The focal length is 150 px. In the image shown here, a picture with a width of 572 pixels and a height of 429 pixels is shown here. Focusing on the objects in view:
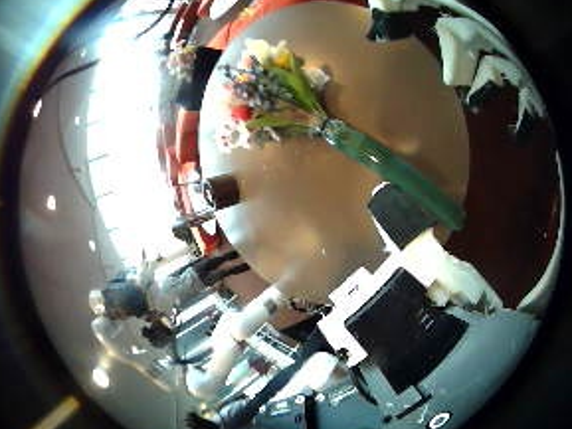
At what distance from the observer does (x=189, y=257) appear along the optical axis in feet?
15.46

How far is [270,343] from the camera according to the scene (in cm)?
359.2

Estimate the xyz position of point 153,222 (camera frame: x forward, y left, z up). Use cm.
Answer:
(384.4, 429.8, -30.2)

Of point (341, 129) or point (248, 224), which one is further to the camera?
point (248, 224)

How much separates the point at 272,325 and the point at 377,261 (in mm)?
3996

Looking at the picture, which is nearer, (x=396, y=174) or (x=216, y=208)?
(x=396, y=174)

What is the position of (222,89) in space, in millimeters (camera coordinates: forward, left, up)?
(231, 132, 253)

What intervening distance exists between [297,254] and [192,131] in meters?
1.63

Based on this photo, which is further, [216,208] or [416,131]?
[216,208]

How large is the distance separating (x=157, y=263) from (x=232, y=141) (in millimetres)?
5478

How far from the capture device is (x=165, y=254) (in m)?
4.14

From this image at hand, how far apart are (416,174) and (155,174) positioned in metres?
5.67

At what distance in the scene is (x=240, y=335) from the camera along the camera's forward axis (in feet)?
1.36

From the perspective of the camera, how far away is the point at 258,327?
1.525 feet

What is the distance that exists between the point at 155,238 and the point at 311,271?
5640 millimetres

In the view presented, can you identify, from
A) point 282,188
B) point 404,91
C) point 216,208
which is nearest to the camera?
point 404,91

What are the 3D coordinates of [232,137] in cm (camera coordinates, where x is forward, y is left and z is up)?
(32.5, 13.1, 18.6)

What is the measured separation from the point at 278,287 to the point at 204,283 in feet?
5.25

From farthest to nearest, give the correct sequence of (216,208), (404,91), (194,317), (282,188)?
(194,317) > (216,208) > (282,188) > (404,91)

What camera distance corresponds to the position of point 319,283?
1.287ft

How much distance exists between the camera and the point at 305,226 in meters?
0.35

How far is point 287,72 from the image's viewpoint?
173mm

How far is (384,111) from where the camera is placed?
16.6cm
